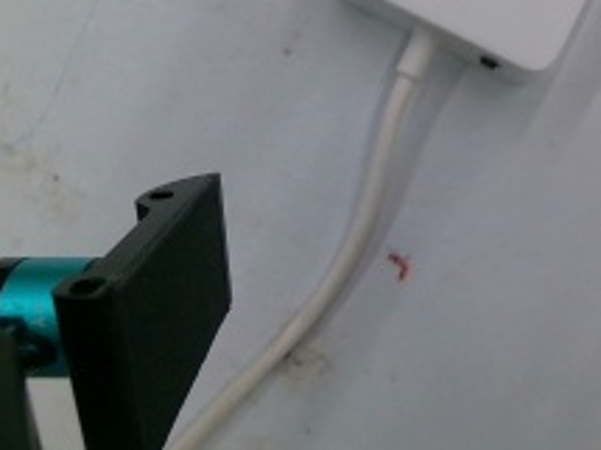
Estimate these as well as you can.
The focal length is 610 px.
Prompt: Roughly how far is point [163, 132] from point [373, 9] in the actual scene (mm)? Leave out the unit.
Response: 94

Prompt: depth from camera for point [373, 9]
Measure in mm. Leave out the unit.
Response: 218

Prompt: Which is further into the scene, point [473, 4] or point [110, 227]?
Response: point [110, 227]

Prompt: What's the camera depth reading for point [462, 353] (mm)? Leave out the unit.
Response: 234

